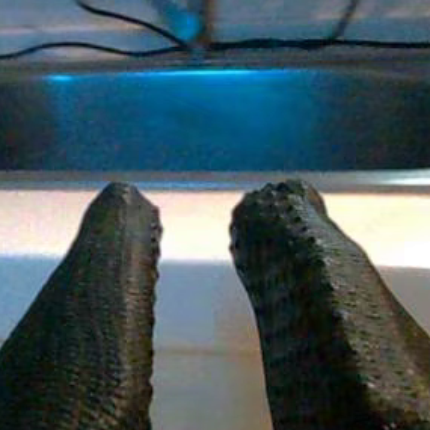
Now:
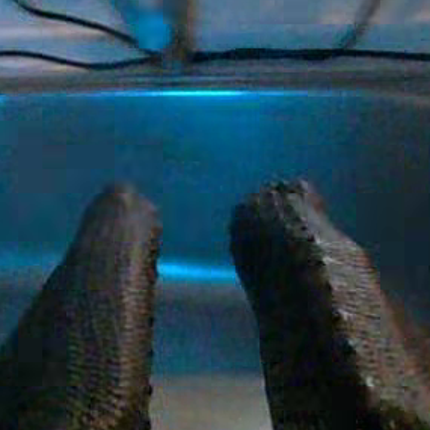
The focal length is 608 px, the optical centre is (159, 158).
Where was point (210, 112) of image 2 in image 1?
[227, 86]
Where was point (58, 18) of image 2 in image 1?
[108, 16]
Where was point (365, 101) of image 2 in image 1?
[346, 76]
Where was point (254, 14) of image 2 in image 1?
[262, 12]
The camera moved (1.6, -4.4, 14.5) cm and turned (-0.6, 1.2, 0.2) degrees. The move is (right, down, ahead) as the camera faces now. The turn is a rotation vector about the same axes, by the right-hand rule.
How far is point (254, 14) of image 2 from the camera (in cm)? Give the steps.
In image 1: (262, 12)
Lens distortion: small
With the camera's turn undone = (262, 12) rotated by (0.6, -1.2, -0.2) degrees = (249, 5)
Parallax in y = 5 − 14 = -9 px, too small to triangulate
Depth by eye ≈ 54.8 cm
